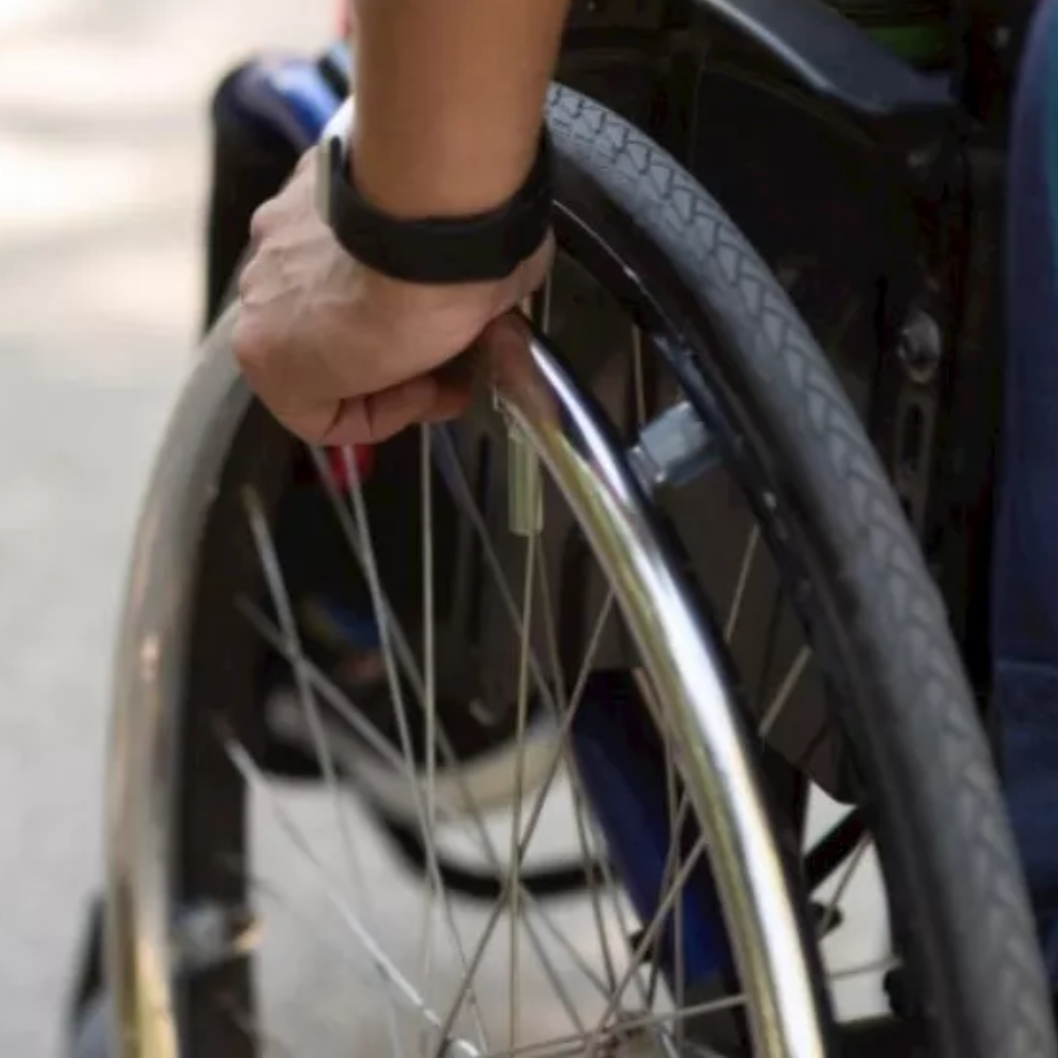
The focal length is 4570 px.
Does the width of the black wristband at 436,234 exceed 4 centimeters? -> no
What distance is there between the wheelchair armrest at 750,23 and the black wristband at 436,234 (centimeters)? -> 12.4 centimeters
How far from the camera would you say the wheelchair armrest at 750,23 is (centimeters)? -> 136.7 centimeters
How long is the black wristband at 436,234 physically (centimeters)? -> 6.4 centimeters
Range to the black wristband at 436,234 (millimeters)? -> 1323 millimeters
